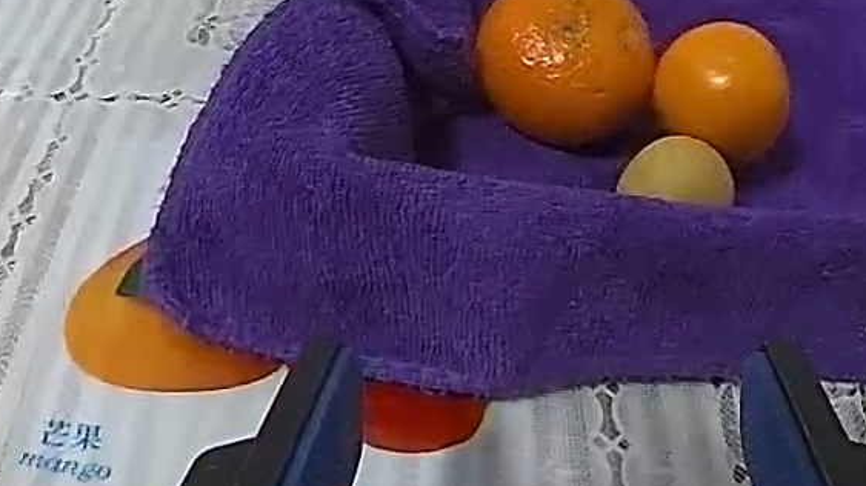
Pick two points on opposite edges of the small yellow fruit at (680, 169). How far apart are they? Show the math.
Actual size ~ 2.2 cm
Opposite edges: (626, 165), (731, 173)
Size in pixels = sqrt((731 - 626)**2 + (173 - 165)**2) = 105 px
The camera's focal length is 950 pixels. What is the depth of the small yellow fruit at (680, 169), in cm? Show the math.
Distance from the camera = focal length * actual size / size in pixels = 950 * 2.2 / 105 = 19.9 cm
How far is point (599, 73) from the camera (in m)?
0.209
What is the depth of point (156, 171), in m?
0.195
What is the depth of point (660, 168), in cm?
19.6
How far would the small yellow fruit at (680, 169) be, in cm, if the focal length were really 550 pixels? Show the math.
Distance from the camera = focal length * actual size / size in pixels = 550 * 2.2 / 105 = 11.5 cm
